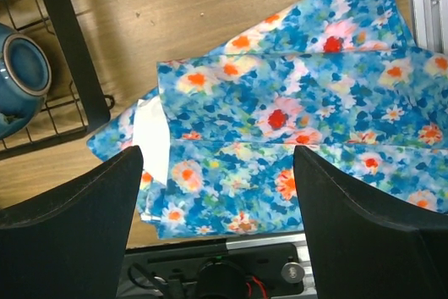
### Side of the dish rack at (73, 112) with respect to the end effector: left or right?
With the gripper as reference, the dish rack at (73, 112) sits to the left.

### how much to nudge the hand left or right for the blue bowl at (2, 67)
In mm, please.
Measured left/right from the fingertips, the blue bowl at (2, 67) sits 190 mm to the left.

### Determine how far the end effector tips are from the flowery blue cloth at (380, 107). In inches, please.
The separation between the fingertips and the flowery blue cloth at (380, 107) measures 10.0 in.

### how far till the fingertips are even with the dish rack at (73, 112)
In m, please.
Moving straight along its axis, the tool tip reaches the level of the dish rack at (73, 112) after 0.173 m.

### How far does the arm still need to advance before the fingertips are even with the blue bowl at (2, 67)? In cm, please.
The remaining forward travel before the fingers are even with the blue bowl at (2, 67) is 13.2 cm.

